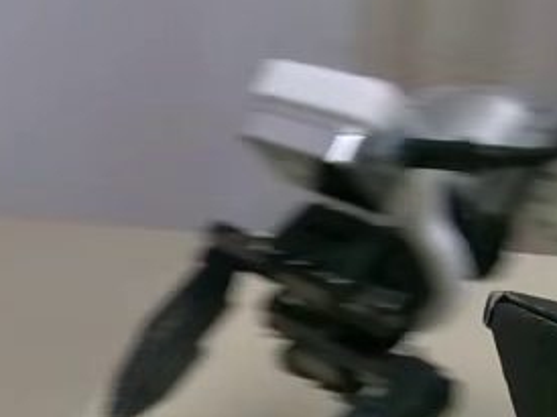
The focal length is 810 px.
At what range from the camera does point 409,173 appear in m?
0.28

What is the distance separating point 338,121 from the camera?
27.6cm

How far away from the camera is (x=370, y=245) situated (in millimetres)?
294

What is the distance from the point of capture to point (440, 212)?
29.4cm

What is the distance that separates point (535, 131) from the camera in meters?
0.32

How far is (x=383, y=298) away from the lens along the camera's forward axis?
0.28 m

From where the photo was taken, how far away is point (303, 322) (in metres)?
0.30

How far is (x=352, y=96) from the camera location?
11.01 inches

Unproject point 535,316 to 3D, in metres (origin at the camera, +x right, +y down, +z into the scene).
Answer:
(0.029, 0.013, 0.097)

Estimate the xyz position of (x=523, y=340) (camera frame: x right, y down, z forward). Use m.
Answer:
(0.029, 0.016, 0.100)

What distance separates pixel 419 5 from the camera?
3.466ft
